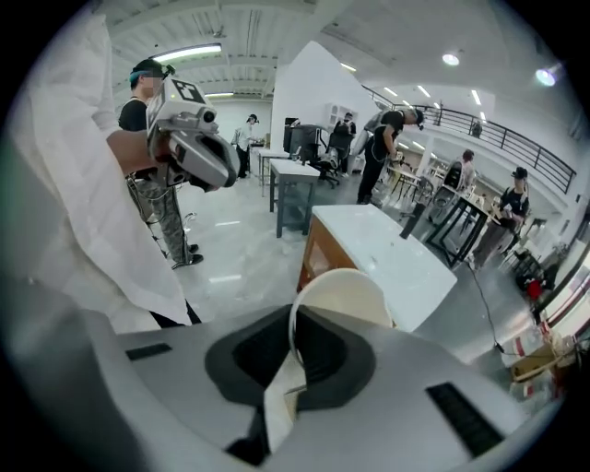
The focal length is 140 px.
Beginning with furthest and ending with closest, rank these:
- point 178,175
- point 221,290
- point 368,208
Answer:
point 221,290 > point 368,208 > point 178,175

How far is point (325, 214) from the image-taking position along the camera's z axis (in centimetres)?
62.5

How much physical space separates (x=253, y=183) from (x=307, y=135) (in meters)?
1.573

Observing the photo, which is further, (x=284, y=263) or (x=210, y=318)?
(x=284, y=263)

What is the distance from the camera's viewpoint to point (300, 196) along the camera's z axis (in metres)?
1.655

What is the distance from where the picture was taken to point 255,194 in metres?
2.585

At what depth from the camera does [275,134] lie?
266.4cm

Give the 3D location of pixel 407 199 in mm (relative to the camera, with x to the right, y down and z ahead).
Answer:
(2692, -858, 2830)

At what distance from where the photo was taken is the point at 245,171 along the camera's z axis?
3414mm

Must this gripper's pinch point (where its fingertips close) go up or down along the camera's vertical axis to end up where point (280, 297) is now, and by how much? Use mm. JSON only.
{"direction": "down", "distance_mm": 465}

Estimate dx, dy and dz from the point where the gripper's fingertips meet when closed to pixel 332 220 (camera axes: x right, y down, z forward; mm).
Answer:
(160, -113, 483)

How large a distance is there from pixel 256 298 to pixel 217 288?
36.2 cm

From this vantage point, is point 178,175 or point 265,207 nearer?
point 178,175

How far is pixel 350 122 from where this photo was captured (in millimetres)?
2255

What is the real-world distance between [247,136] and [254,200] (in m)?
1.858

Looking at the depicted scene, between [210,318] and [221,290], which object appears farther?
[221,290]

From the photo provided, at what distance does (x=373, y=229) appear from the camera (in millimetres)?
591

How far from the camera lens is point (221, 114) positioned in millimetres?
3005

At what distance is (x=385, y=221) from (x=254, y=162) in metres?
3.827

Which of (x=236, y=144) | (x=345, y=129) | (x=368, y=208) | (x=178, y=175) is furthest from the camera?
(x=236, y=144)

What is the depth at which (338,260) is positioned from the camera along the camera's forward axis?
51.8 cm

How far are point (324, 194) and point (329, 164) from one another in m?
0.573

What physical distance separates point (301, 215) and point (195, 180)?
1678mm

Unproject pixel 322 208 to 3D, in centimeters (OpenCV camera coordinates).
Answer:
(12.3, -12.6, 66.3)

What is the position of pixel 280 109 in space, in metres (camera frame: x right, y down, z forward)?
(-0.351, -2.696, 2.375)

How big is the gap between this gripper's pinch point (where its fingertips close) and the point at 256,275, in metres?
1.217

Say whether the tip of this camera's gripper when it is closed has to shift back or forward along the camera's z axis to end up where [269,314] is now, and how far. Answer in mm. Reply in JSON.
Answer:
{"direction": "back", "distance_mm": 20}
